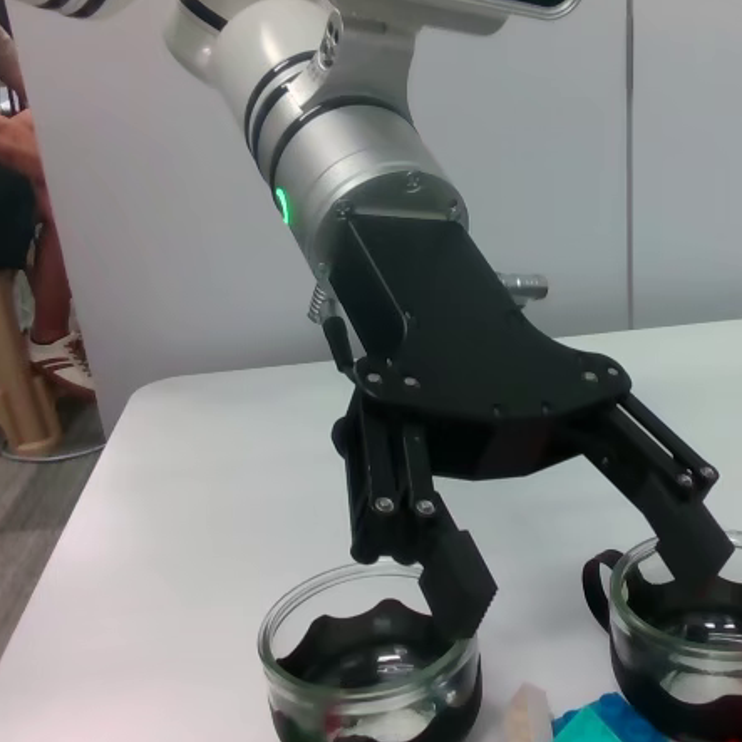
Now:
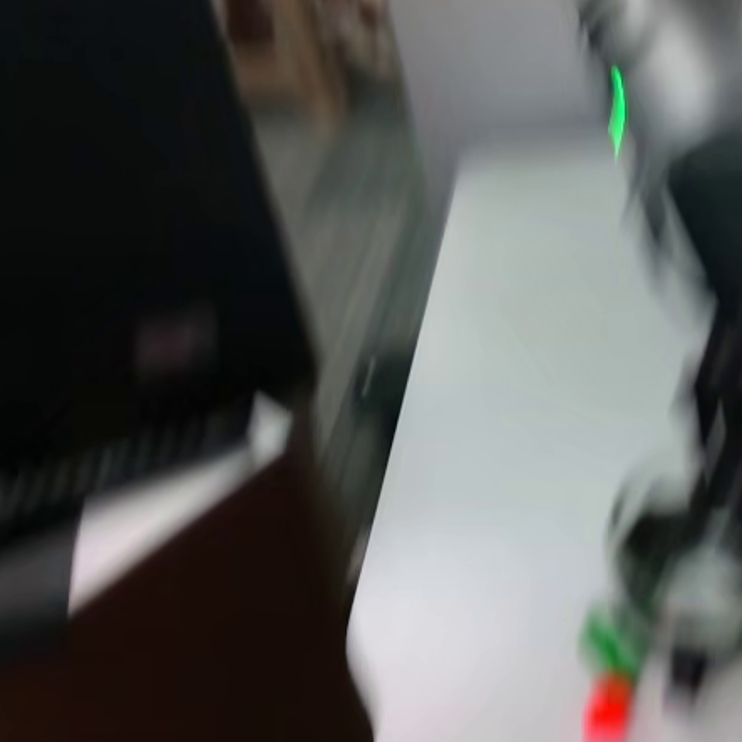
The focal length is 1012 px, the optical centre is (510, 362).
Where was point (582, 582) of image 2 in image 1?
[251, 701]
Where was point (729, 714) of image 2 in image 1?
out of view
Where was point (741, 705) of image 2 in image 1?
out of view
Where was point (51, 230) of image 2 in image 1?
out of view
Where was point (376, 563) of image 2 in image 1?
out of view
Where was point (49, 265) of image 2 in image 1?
out of view
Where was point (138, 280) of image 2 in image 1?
out of view
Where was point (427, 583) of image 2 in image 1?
[49, 726]
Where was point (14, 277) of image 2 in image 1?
out of view
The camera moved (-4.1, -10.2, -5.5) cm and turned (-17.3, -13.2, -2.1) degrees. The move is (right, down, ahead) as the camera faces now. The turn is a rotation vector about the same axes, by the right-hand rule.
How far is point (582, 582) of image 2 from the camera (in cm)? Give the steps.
Match in image 1: (251, 701)
Lens distortion: small
Corrected for the turn = (251, 701) rotated by (17.3, 13.2, 2.1) degrees = (492, 372)
Disparity in y = 372 - 582 = -210 px
Pixels from centre = 372 - 362 = 10 px
Depth = (focal length * move down - pixels from centre * move ahead) / disparity = (1012 * (-10.2) - 10 * (-5.5)) / (-210) = (-10322.4 - (-55)) / (-210) = -10267.4 / (-210) = 48.9 cm
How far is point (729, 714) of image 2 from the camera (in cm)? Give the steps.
Match in image 1: out of view, so can't triangulate
Depth ≈ 42.4 cm
